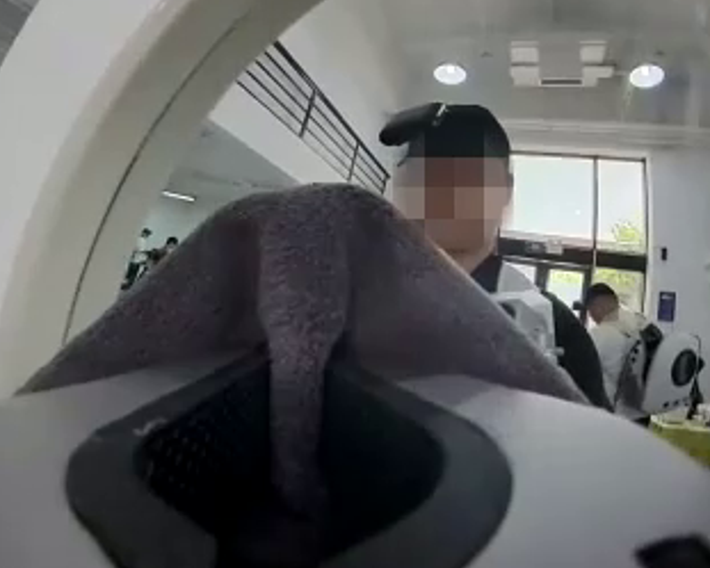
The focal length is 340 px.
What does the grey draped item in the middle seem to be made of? Soft fabric
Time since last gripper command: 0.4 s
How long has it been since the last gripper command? 0.4 s
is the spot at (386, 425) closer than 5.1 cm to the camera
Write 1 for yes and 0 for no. 0
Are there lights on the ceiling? Yes, there are
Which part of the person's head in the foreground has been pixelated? The face
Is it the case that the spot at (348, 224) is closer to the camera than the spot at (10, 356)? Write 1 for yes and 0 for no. 1
